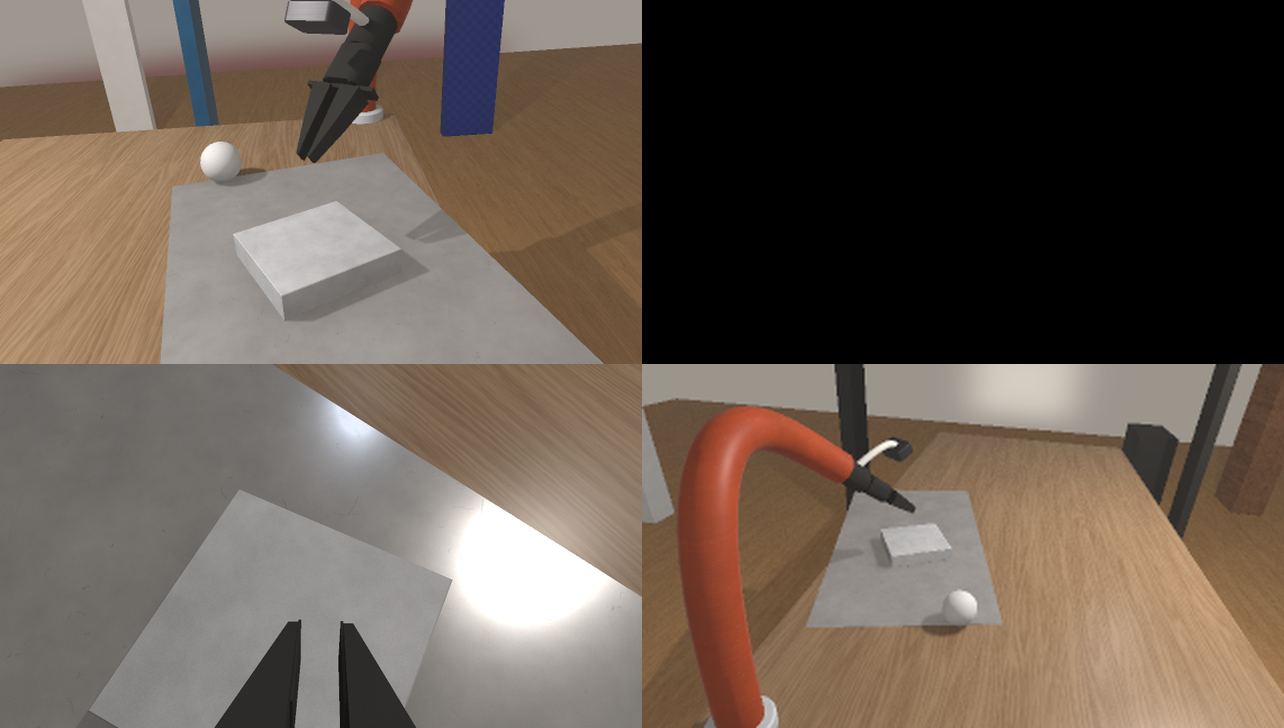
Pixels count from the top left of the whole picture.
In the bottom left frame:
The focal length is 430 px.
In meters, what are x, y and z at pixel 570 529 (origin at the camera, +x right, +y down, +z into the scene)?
(0.172, -0.011, 0.294)

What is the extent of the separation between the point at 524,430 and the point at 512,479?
50 millimetres

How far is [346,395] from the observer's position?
13.76 inches

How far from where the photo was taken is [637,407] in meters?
0.345

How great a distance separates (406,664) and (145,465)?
0.763 ft

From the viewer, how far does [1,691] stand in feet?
0.804

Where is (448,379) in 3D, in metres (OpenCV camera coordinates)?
(0.107, -0.140, 0.359)

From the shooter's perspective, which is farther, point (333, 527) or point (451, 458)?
point (451, 458)

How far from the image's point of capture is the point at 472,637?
0.260 meters

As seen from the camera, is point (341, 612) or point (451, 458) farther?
point (451, 458)

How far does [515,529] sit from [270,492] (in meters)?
0.173

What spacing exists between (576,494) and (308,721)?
0.808 ft

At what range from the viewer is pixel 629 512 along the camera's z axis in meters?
0.301

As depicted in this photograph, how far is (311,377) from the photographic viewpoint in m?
0.359

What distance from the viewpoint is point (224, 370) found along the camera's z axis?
0.362 metres

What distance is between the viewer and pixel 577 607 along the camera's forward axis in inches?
10.58

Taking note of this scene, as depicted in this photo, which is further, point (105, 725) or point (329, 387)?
point (329, 387)

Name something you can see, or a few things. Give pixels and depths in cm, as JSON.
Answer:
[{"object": "box", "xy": [251, 606], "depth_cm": 23.5}]
